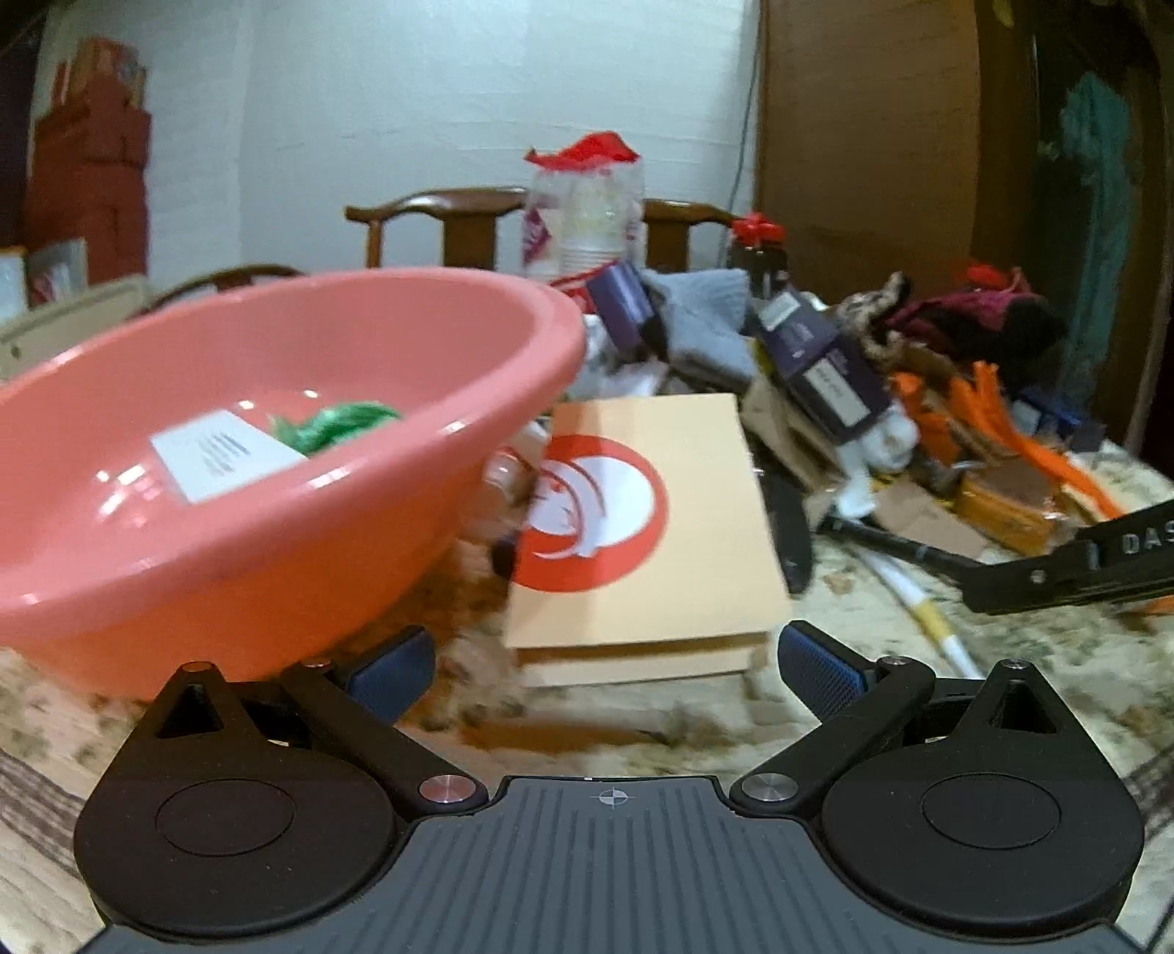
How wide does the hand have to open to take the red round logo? About 4.6 cm.
